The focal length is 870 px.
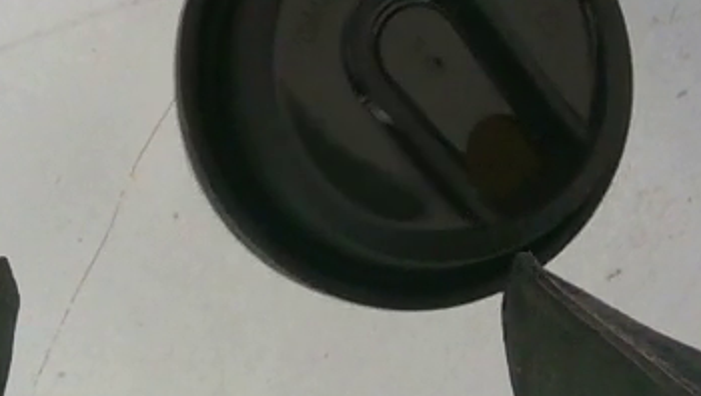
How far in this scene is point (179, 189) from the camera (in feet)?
0.88

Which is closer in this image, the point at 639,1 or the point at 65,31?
the point at 65,31

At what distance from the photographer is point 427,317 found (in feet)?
0.93

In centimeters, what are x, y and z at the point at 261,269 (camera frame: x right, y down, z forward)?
(-2.9, 2.2, 27.3)

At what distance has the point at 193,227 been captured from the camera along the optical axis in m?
0.27

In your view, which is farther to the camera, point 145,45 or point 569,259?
point 569,259

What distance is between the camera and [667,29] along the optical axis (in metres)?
0.29

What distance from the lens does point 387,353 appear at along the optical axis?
0.923 ft

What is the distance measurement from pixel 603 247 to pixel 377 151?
151 millimetres

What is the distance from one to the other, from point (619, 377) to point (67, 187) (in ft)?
0.65

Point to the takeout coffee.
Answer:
(403,71)

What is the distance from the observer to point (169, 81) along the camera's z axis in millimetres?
265

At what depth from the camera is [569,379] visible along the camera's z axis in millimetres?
122

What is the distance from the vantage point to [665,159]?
293 millimetres

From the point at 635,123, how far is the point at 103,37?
0.17 metres

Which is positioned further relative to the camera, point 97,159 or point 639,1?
point 639,1

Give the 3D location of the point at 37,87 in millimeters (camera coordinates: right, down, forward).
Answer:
(-97, -34, 259)
